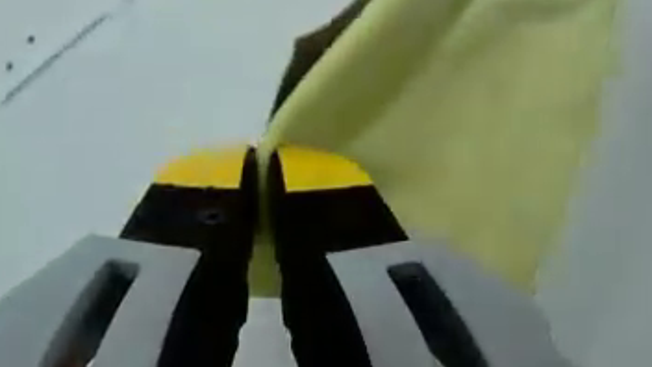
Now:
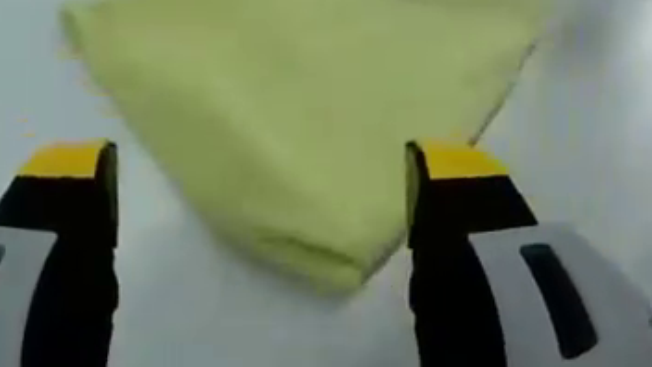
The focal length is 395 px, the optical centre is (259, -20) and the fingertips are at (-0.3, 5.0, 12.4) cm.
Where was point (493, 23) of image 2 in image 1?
[588, 23]
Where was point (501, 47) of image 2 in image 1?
[599, 50]
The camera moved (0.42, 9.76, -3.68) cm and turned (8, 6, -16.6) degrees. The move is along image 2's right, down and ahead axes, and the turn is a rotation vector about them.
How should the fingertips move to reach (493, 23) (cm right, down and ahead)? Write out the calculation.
Match in image 1: (588, 23)
Lens distortion: too large to triangulate
Estimated depth ≈ 27.1 cm
Right of the camera ≈ 18.6 cm
Down from the camera ≈ 3.4 cm
Offset = (right, down, depth) − fingertips = (18.6, 3.4, 27.1) − (-0.3, 5.0, 12.4) = (18.9, -1.6, 14.7) cm
Between the fingers? no
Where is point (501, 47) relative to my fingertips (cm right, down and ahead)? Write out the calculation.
Match in image 1: (599, 50)
Lens distortion: too large to triangulate
Estimated depth ≈ 25.1 cm
Right of the camera ≈ 18.0 cm
Down from the camera ≈ 5.0 cm
Offset = (right, down, depth) − fingertips = (18.0, 5.0, 25.1) − (-0.3, 5.0, 12.4) = (18.3, 0.0, 12.7) cm
Between the fingers? no
